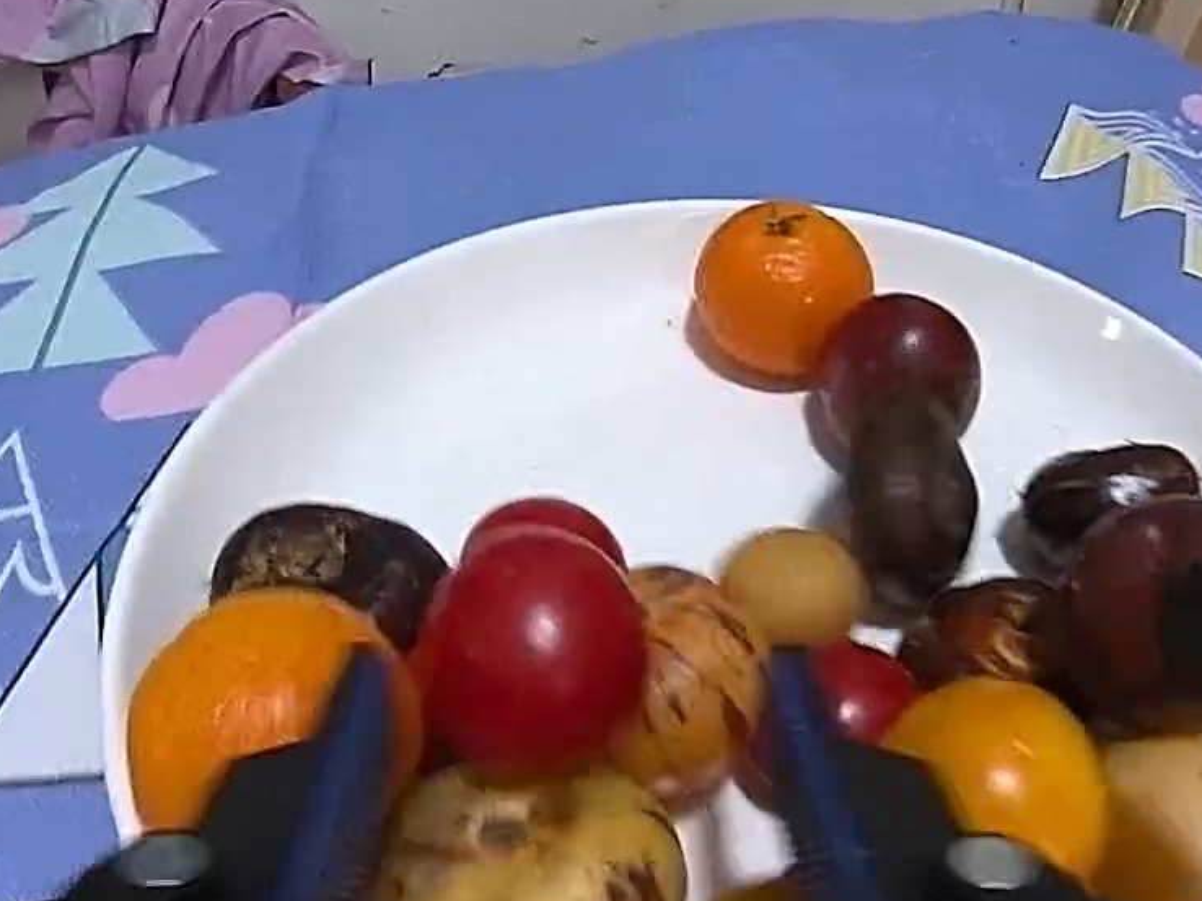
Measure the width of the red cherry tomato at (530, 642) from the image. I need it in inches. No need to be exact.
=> 1 inch wide.
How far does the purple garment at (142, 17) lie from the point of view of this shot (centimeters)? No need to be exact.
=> I'd estimate 78 centimeters.
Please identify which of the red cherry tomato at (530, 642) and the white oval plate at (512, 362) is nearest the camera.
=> The red cherry tomato is nearer.
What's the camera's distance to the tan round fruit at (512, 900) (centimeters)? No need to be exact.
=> Looks like 12 centimeters.
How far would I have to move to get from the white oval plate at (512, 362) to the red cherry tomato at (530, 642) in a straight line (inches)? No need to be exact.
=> About 5 inches apart.
